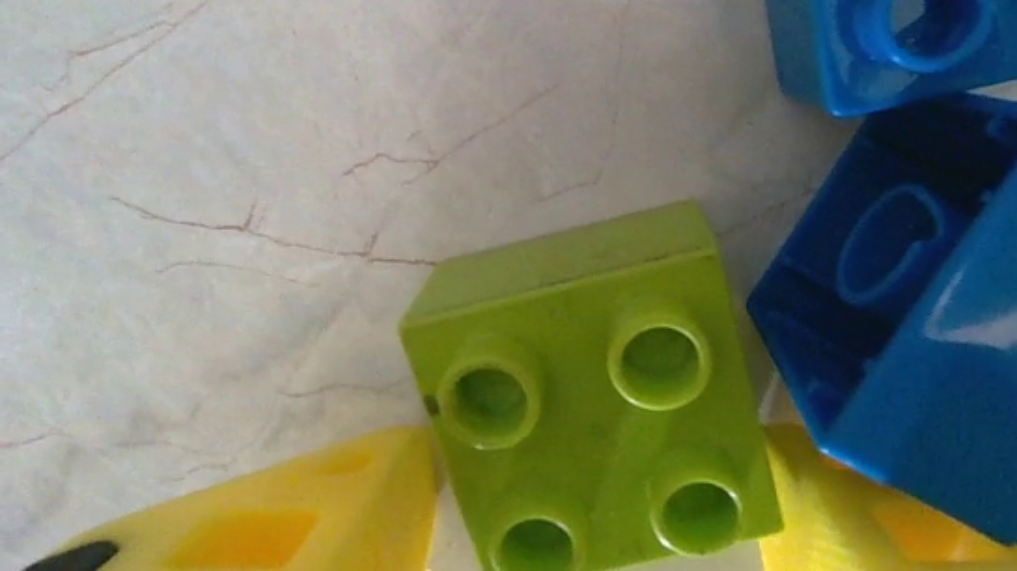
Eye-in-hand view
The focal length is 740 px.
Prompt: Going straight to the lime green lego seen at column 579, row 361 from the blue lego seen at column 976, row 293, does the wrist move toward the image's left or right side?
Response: left

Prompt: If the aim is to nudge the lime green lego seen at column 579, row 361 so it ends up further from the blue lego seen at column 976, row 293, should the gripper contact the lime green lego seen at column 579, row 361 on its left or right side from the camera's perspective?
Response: right

